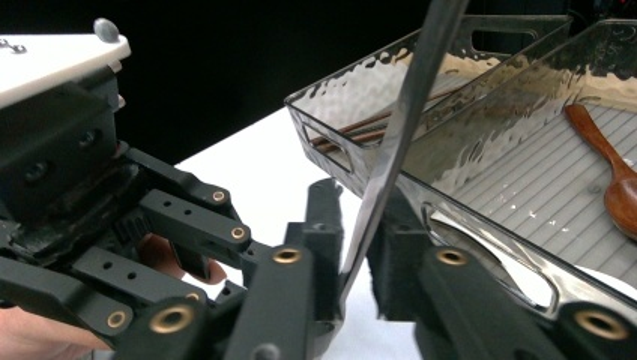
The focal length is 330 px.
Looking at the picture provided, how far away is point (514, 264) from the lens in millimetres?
163

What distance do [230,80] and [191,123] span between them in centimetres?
17.2

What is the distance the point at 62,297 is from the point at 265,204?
253mm

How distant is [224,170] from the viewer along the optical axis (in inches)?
17.16

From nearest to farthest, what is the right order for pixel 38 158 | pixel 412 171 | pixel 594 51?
pixel 38 158 → pixel 412 171 → pixel 594 51

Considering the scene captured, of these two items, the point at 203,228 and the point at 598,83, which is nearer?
the point at 203,228

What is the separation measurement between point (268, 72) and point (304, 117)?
0.768 meters

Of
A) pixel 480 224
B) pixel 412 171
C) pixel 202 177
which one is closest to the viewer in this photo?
pixel 480 224

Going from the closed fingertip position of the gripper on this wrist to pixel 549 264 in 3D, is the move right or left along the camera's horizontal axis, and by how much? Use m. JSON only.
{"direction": "right", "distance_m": 0.091}

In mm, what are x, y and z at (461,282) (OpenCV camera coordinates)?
(27, 19, 61)

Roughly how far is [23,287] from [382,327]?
0.608 feet

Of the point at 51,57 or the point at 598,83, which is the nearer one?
the point at 51,57

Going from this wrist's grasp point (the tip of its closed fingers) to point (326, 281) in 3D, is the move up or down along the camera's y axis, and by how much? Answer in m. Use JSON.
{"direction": "down", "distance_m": 0.017}

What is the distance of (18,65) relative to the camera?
10.7cm

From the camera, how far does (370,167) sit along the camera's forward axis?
258mm

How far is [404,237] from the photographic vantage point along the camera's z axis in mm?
73

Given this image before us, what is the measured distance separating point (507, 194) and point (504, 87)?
86 millimetres

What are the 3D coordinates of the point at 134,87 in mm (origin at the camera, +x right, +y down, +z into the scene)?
(-479, -240, 846)

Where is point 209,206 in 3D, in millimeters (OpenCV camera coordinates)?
(-47, 11, 141)

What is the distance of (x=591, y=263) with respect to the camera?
0.203 metres

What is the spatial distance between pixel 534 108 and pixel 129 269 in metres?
0.332

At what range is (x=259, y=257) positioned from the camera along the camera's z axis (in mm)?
126

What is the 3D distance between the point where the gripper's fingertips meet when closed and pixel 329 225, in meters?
0.037

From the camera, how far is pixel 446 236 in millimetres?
207

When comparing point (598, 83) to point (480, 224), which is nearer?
point (480, 224)

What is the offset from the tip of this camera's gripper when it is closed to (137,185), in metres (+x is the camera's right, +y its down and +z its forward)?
(-0.087, -0.004, 0.029)

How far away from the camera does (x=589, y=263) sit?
0.667ft
